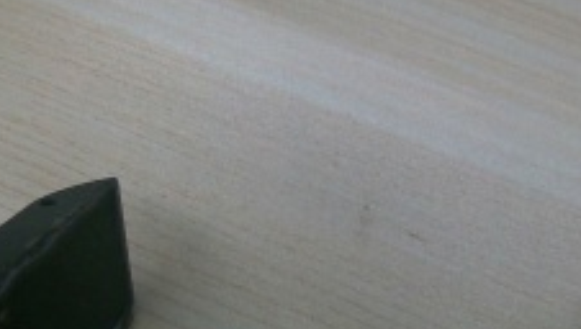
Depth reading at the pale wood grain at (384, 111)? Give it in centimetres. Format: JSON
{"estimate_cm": 11.6}
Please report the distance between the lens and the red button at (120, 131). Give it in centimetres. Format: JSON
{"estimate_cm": null}
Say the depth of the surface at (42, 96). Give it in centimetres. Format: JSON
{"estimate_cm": 12.5}
